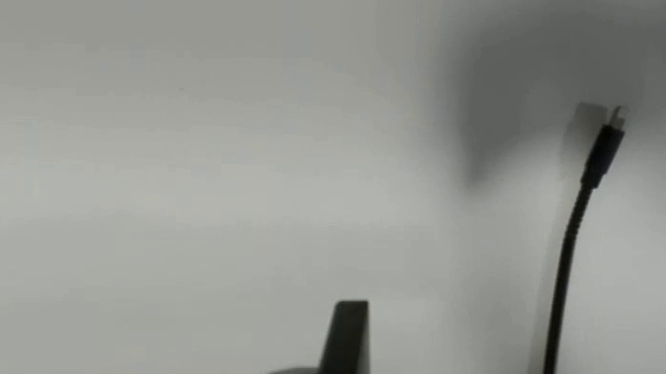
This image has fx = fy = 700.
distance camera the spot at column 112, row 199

About 23.9 cm

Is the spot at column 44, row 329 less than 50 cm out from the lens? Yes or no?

Yes

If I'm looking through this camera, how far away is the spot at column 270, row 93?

About 22.9 cm

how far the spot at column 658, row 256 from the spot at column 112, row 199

About 17.8 cm

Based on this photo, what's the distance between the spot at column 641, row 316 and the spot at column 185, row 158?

About 15.7 cm

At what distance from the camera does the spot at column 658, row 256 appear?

About 21.4 cm

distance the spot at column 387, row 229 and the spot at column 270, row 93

About 5.7 cm

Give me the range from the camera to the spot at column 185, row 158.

About 23.5 cm

